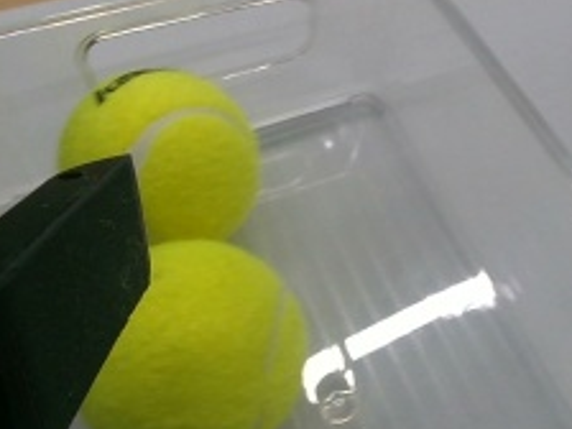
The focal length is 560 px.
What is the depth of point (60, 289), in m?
0.07
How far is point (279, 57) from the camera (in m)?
0.27
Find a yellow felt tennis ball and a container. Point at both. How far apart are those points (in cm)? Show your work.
Yellow felt tennis ball: at (162, 116), depth ~ 16.6 cm
Container: at (511, 412), depth ~ 19.9 cm
Gap across the image ~ 15.2 cm
Depth gap = 19.9 - 16.6 = 3.3 cm
Distance = sqrt(gap across the image**2 + depth gap**2) = sqrt(15.2**2 + 3.3**2) = 15.6 cm
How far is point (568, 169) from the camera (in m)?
0.16
